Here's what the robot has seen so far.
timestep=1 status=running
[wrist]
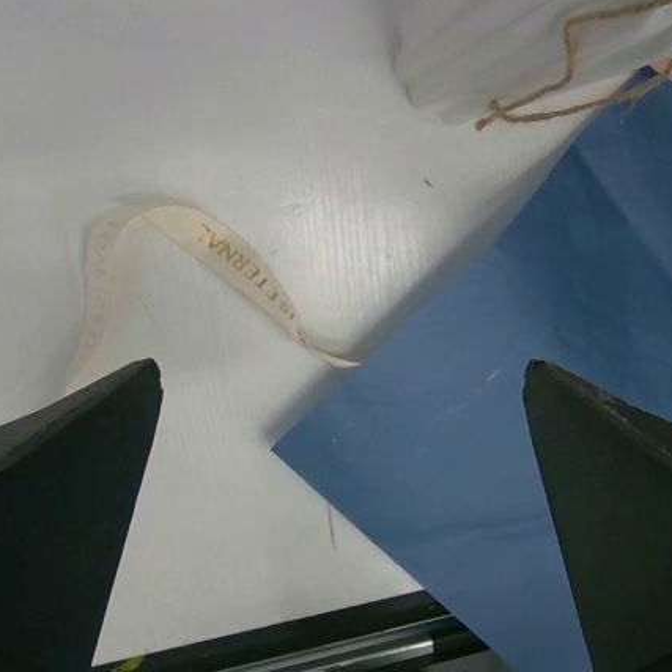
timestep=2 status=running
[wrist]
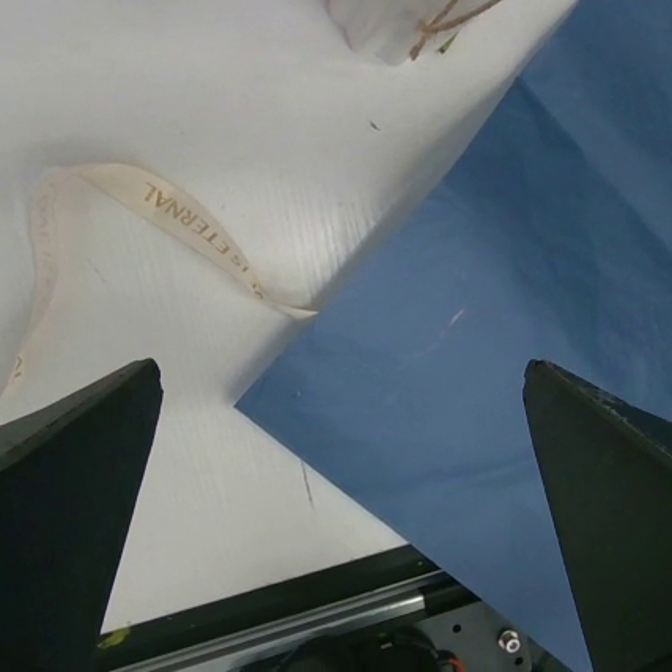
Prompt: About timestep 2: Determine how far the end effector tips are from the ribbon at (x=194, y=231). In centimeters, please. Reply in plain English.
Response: About 22.9 centimetres from the ribbon at (x=194, y=231).

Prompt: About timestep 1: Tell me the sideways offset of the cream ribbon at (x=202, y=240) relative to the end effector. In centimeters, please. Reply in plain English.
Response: Approximately 8.1 centimetres to the left.

